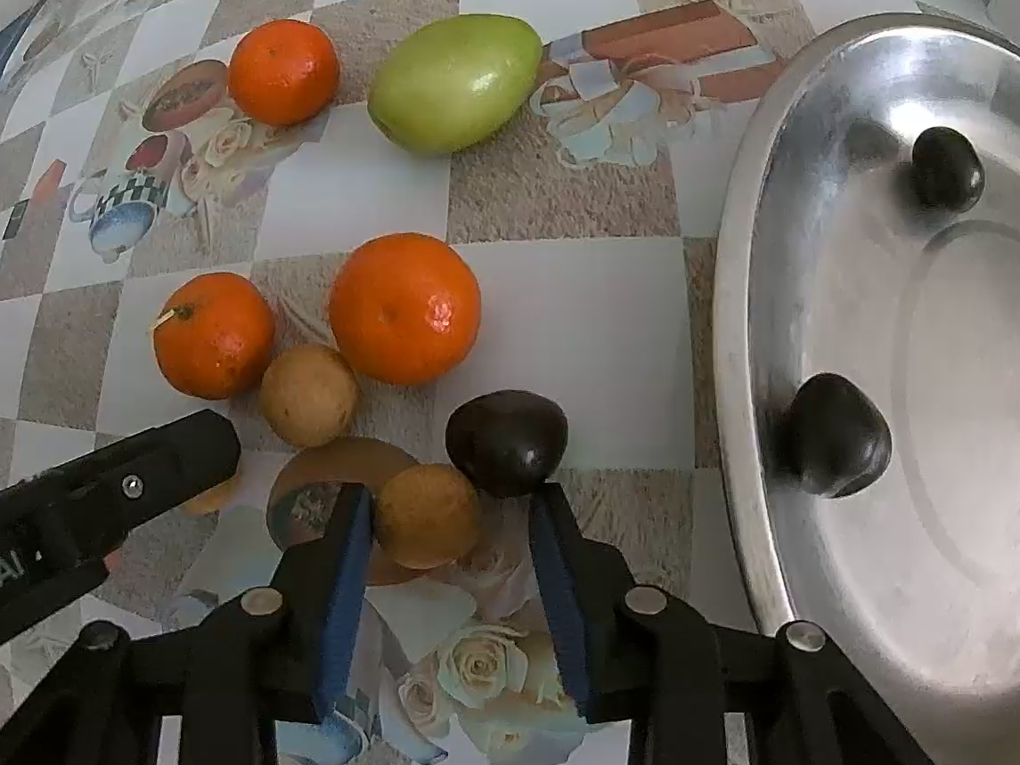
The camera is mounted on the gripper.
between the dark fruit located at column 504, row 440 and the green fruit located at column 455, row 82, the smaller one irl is the dark fruit.
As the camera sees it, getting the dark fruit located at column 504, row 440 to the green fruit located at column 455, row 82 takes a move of 1.0 centimeters to the left, 9.1 centimeters up and 1.8 centimeters forward.
